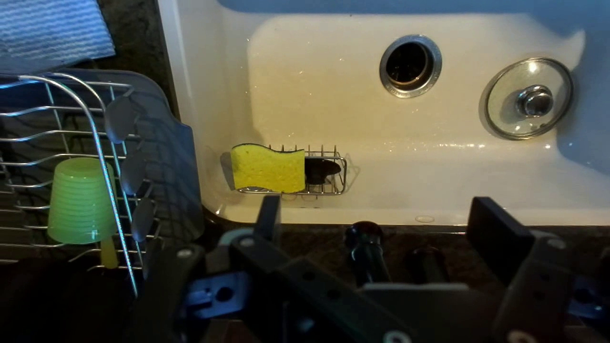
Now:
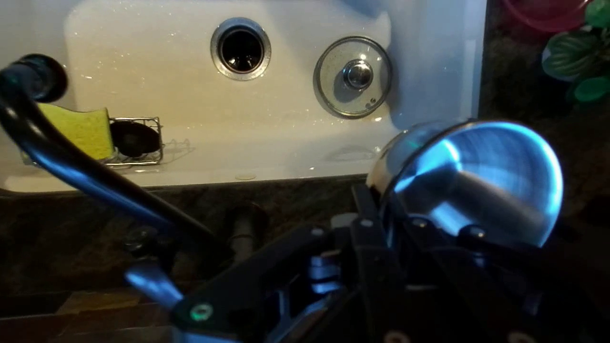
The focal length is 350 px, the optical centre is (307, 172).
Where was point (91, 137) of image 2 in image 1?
[290, 175]
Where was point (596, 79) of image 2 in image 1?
out of view
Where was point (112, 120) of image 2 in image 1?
[306, 158]
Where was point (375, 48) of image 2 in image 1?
[557, 70]
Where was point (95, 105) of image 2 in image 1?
[268, 121]
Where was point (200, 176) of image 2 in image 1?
[384, 215]
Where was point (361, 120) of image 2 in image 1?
[522, 142]
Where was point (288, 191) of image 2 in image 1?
[467, 240]
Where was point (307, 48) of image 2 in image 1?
[481, 67]
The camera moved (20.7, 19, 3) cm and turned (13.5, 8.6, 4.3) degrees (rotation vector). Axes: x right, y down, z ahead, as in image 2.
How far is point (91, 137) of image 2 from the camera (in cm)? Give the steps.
Match in image 1: (290, 175)
Lens distortion: small
Without the rotation = (290, 175) rotated by (-13.5, -8.6, -4.3) degrees = (238, 264)
Shift in x = 238 - 91 = 147 px
Pixels from centre = 238 - 307 = -69 px
Depth = (focal length × move right - pixels from centre × move ahead) / shift = (350 × 20.7 - (-69) × 3) / 147 = (7245 - (-207)) / 147 = 7452 / 147 = 50.7 cm
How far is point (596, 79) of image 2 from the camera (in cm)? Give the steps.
Match in image 1: out of view, so can't triangulate
Estimated depth ≈ 45.1 cm
